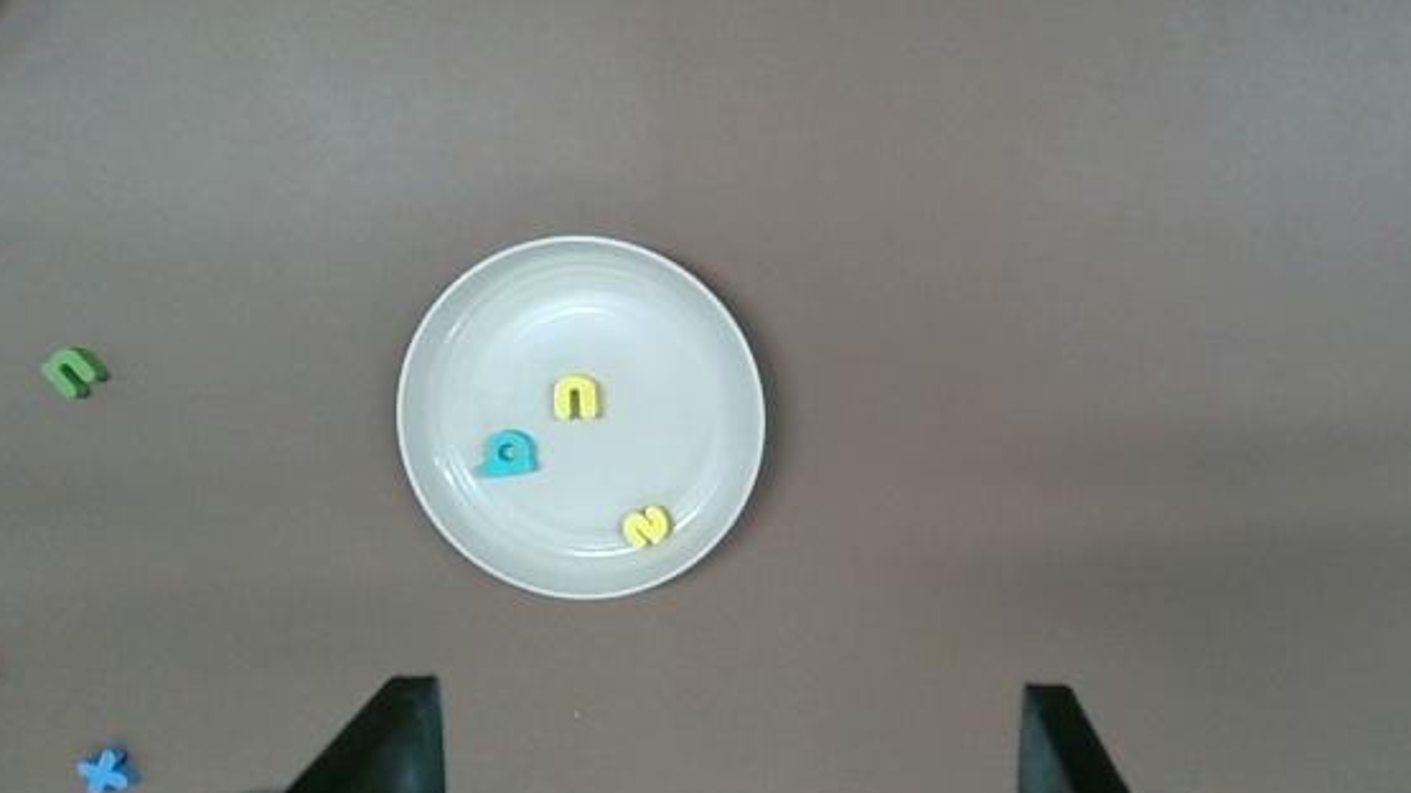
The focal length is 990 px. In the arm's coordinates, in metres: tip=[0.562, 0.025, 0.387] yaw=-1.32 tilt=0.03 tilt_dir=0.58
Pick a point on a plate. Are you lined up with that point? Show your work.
Plate: pixel (575, 489)
Where the gripper would land: (787, 396)
Gap right in the picture ≈ -0.120 m
Gap up in the picture ≈ -0.052 m
Picture right, in the arm's axes = (cos(yaw), sin(yaw)) = (cos(-1.32), sin(-1.32)) = (0.248, -0.969)
Picture up, in the arm's axes = (-sin(yaw), cos(yaw)) = (0.969, 0.248)
Move = gap right × picture right + gap up × picture up = -0.120 × (0.248, -0.969) + (-0.052) × (0.969, 0.248) = (-0.080, 0.103) m
Target = tip + move = (0.562, 0.025) + (-0.080, 0.103) = (0.482, 0.128) m
Distance to move = √((-0.080)² + 0.103²) = 0.130 m
Lined up (within 0.02 m)? 0.130 ≥ 0.02, so no
